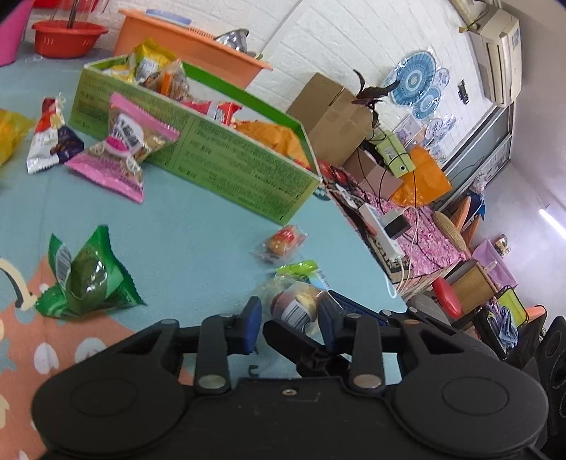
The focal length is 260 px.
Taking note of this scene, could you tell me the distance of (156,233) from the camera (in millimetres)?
182

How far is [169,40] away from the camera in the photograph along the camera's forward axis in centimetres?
28.3

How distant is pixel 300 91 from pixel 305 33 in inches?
8.29

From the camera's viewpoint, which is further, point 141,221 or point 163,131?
point 163,131

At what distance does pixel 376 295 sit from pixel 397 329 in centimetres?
23.0

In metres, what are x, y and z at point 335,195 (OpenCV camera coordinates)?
(0.122, -0.125, 0.694)

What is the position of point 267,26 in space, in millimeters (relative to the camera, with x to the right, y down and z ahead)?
(-61, -581, 531)

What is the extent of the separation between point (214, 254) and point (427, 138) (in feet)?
5.191

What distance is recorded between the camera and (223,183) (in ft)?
0.816

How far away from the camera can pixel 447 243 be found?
1.495 m

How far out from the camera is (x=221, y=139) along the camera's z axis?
21.7 cm

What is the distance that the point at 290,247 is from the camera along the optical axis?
24.7cm

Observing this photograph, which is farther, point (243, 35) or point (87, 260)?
point (243, 35)

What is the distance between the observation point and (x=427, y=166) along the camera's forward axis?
3.619ft

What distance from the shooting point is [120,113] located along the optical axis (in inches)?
6.48

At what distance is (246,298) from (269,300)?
0.179 ft

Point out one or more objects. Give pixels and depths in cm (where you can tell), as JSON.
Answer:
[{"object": "green packet", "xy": [85, 280], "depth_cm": 9.6}, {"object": "orange tub", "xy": [191, 50], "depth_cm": 31.4}, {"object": "green box", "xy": [230, 177], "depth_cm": 24.5}, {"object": "clear snack packet", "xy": [295, 304]}]

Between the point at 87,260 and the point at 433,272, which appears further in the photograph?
the point at 433,272
